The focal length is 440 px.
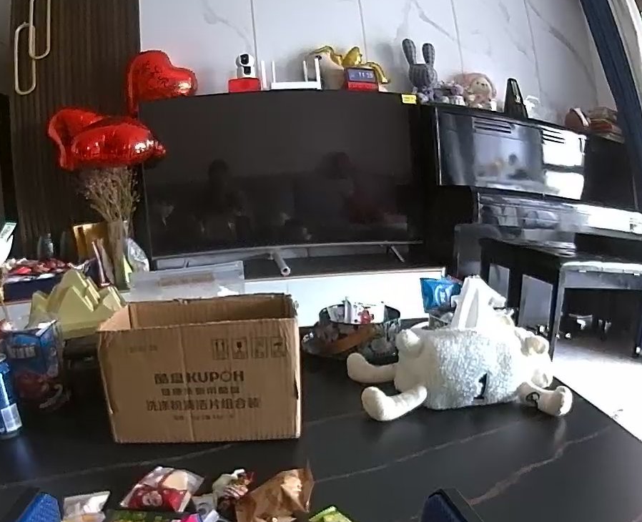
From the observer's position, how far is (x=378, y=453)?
18.49 inches

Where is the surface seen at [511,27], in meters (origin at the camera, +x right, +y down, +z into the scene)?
(1.147, -1.405, 2.150)

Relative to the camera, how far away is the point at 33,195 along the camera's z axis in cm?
175.3

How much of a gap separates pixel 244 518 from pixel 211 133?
1.694 m

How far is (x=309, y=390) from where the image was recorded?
2.104 ft

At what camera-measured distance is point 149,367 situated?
0.457 meters

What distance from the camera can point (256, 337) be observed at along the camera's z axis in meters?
0.468

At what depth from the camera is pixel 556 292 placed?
169.6 centimetres

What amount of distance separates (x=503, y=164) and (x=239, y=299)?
1769 millimetres

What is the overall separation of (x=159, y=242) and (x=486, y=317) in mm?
1535

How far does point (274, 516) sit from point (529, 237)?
1.724 m

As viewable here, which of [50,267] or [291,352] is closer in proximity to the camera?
[291,352]

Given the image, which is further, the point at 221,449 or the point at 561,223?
the point at 561,223

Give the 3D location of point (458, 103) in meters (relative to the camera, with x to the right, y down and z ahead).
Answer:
(0.684, -0.787, 1.995)

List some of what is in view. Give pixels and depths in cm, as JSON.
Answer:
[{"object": "cardboard box", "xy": [203, 367], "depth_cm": 46.5}]

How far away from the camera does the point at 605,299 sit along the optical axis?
2137 mm

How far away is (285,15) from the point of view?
191.1cm

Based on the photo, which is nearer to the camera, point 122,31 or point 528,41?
point 122,31
